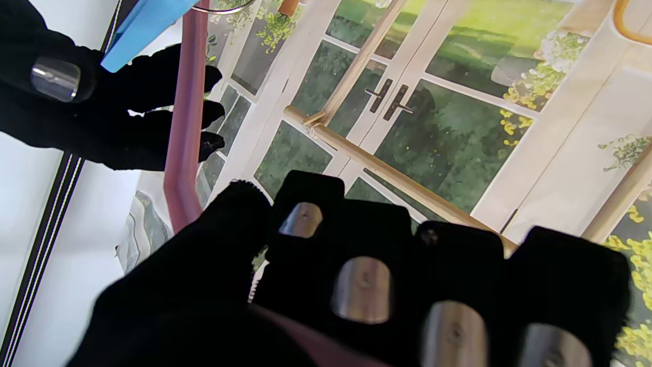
### In terms of depth, which comes first from the camera: pixel <51, 194> or pixel <61, 303>?
pixel <51, 194>

### 2000 mm — is pixel <58, 213> closer than that to the camera? Write 1 for yes and 0 for no.
1

### i need the depth for pixel <263, 7>
(Unit: millimetres) A rough figure will do.
901 mm

